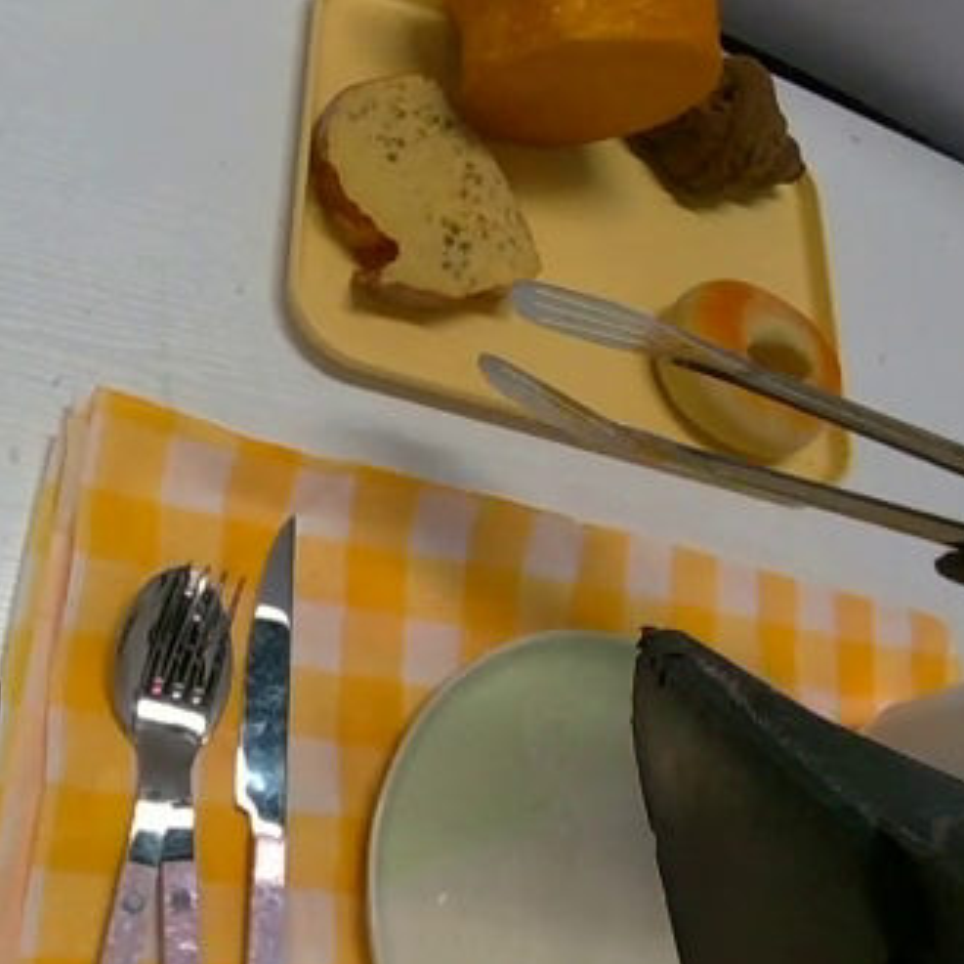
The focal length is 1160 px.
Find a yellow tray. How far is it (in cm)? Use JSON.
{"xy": [616, 235], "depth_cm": 57.4}
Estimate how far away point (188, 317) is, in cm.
45.4
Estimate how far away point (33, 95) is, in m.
0.458
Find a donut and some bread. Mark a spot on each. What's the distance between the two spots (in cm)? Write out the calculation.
Donut: pixel (733, 314), depth ≈ 53.5 cm
Bread: pixel (414, 191), depth ≈ 49.1 cm
Offset across the image ≈ 15.8 cm
Depth offset = 53.5 - 49.1 = 4.4 cm
Distance = √(offset across the image² + depth offset²) = √(15.8² + 4.4²) = 16.4 cm
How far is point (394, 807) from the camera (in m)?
0.411
